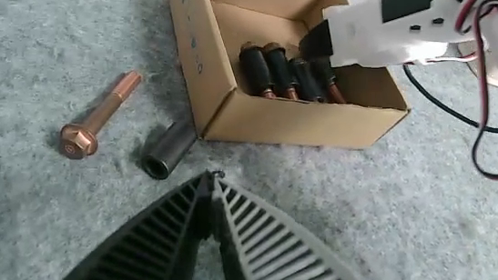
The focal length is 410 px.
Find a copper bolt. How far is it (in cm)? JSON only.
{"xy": [100, 115], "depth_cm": 23.1}
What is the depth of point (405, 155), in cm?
35.0
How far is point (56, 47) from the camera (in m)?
0.26
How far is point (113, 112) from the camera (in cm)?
24.2
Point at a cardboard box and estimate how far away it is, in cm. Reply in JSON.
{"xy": [309, 125], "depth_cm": 27.8}
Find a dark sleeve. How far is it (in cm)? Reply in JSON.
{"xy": [168, 152], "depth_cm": 23.0}
